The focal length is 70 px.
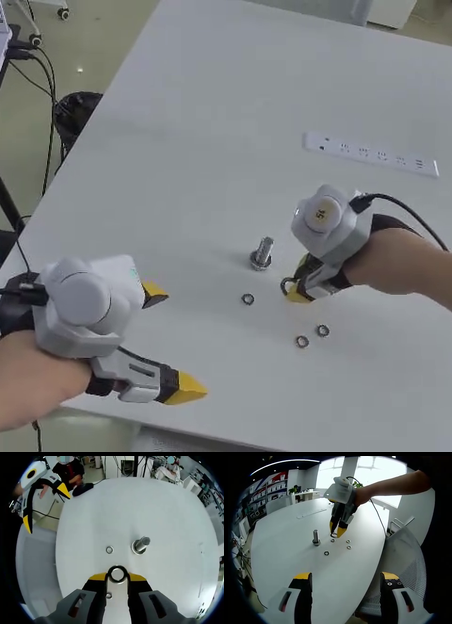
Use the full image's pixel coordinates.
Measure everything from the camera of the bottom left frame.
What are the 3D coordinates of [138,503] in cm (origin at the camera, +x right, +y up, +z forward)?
(8.4, 13.0, 22.3)

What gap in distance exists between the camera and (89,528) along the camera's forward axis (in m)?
0.21

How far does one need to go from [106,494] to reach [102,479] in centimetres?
16.4

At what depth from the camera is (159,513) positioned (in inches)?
8.15

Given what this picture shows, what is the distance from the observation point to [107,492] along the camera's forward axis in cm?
25.2

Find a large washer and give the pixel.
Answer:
(118, 574)

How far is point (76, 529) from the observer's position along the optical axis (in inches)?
8.36

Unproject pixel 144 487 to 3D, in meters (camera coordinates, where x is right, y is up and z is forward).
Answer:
(0.137, 0.246, 0.252)

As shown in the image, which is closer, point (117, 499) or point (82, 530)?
point (82, 530)

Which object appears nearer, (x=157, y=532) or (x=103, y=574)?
(x=103, y=574)

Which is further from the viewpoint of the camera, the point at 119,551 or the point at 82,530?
the point at 82,530

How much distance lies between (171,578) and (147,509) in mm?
233

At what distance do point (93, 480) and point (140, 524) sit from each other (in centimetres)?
36.9

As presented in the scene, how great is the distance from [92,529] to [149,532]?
0.531ft

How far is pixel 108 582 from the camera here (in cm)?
16.3

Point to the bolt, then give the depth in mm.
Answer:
(140, 544), 127 mm

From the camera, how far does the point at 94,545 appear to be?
192mm

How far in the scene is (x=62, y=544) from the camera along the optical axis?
0.20m

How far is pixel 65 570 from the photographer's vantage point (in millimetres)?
177
